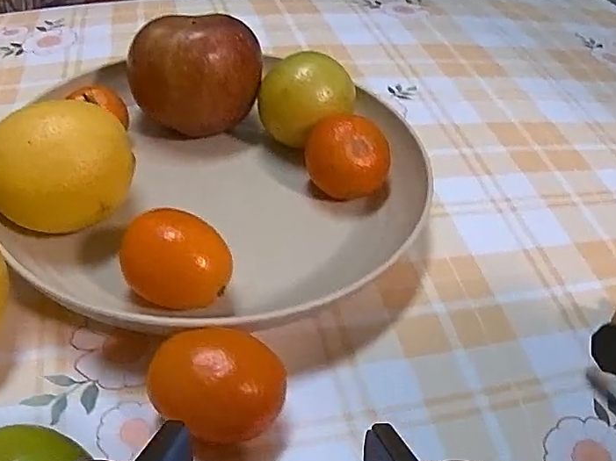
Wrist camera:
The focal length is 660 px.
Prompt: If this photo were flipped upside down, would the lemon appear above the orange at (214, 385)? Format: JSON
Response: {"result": "no"}

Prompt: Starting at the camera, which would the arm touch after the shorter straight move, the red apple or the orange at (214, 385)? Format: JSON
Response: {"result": "the orange"}

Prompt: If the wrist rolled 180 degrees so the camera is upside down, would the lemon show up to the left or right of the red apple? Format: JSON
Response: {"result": "right"}

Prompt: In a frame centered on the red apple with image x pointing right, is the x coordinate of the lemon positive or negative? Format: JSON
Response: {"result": "negative"}

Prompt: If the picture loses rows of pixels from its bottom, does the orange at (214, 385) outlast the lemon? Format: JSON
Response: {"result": "no"}

